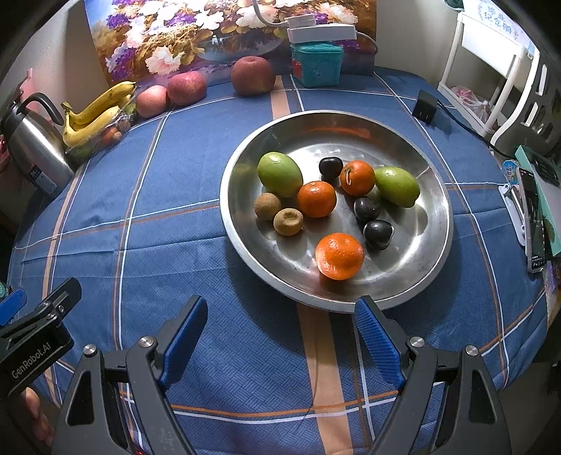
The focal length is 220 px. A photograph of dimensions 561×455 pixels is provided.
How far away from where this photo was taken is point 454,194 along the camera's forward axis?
210 mm

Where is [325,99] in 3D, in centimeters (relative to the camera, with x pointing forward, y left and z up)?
(29.4, -7.6, 23.2)

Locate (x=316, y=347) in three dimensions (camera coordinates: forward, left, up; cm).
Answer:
(16.1, -3.0, -8.9)

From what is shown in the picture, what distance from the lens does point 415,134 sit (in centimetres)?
25.7

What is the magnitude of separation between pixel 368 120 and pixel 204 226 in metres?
0.23

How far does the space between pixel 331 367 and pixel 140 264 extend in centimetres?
21.9

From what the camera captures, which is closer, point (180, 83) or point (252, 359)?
point (252, 359)

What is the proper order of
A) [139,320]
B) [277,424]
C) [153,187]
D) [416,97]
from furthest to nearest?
1. [416,97]
2. [153,187]
3. [139,320]
4. [277,424]

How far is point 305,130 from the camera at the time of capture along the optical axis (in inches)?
9.50

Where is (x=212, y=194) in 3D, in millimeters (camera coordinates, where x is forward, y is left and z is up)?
(231, 75, 52)

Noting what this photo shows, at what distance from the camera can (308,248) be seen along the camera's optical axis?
19.8cm

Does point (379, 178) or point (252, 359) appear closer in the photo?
point (252, 359)

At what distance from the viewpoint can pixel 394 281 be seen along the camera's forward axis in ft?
0.55

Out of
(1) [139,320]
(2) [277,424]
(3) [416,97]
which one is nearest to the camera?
(2) [277,424]

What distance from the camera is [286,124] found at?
23.1 cm

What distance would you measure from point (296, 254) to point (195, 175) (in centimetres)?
16.1

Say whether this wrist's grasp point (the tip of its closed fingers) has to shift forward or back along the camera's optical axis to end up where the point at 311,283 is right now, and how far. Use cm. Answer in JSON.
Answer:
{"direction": "forward", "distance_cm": 4.7}

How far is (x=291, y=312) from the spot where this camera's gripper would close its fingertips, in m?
0.05

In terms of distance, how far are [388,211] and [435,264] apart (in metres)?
0.08

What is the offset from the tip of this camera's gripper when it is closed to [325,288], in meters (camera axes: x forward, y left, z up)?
(0.046, -0.038, -0.004)

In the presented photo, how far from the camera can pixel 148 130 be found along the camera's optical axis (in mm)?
304

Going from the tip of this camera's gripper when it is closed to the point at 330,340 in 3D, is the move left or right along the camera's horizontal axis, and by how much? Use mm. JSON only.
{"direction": "right", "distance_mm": 42}

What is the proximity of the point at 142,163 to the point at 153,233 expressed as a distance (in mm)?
142

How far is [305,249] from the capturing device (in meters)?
0.20

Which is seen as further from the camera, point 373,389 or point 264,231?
point 264,231

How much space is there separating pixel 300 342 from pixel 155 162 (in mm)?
302

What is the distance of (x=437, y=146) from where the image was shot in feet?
0.81
